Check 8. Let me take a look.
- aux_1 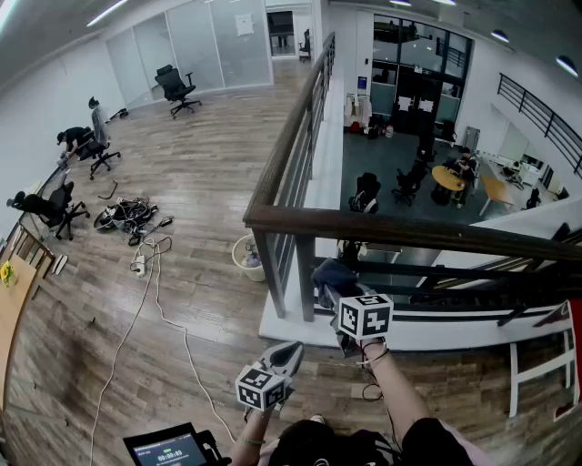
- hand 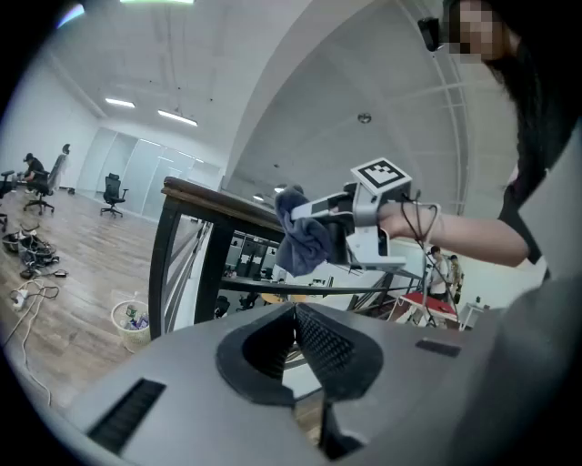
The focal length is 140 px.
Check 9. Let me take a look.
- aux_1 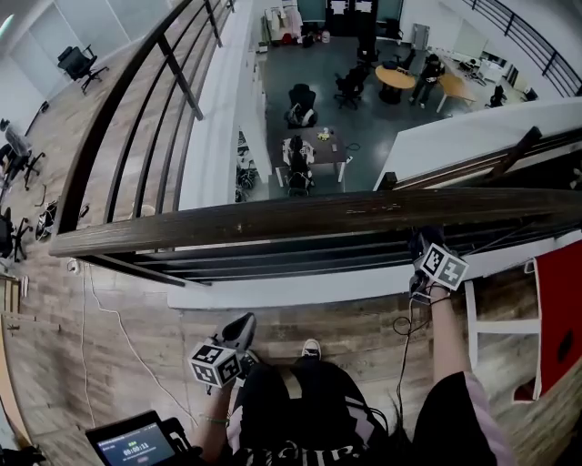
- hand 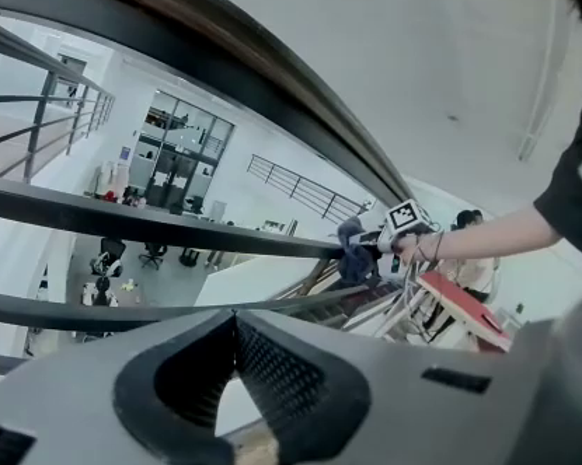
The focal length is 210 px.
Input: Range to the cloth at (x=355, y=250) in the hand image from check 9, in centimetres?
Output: That's 53.8 cm.
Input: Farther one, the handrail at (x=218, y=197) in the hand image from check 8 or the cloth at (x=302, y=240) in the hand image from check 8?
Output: The handrail lies farther out.
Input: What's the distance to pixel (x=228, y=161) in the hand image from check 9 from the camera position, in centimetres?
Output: That's 779.7 cm.
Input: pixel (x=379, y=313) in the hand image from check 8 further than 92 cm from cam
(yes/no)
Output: Yes
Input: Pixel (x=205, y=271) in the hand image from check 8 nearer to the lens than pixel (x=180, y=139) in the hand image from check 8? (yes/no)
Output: Yes
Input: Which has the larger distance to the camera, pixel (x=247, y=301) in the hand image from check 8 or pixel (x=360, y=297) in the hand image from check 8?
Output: I'd go with pixel (x=247, y=301) in the hand image from check 8.
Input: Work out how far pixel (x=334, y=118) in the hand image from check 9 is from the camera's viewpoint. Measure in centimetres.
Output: Its depth is about 29.6 cm.
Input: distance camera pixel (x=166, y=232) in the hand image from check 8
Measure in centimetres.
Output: It's about 29.4 cm away.
